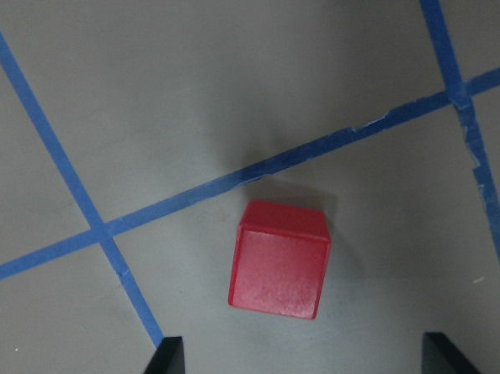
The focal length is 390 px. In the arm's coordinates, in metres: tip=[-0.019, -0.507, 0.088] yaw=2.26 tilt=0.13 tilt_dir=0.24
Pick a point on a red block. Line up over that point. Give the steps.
Red block: at (283, 243)
Going straight down, the gripper lands at: (299, 286)
Error right in the picture: about -0.008 m
Error up in the picture: about 0.025 m
Picture right, in the arm's axes = (cos(yaw), sin(yaw)) = (cos(2.26), sin(2.26)) = (-0.636, 0.772)
Picture up, in the arm's axes = (-sin(yaw), cos(yaw)) = (-0.772, -0.636)
Move = error right * picture right + error up * picture up = -0.008 * (-0.636, 0.772) + 0.025 * (-0.772, -0.636) = (-0.014, -0.022) m
New position = tip + move = (-0.019, -0.507) + (-0.014, -0.022) = (-0.033, -0.529) m
Length of the move = sqrt((-0.014)^2 + (-0.022)^2) = 0.026 m
Lined up to begin with (within 0.02 m)? 0.026 >= 0.02, so no
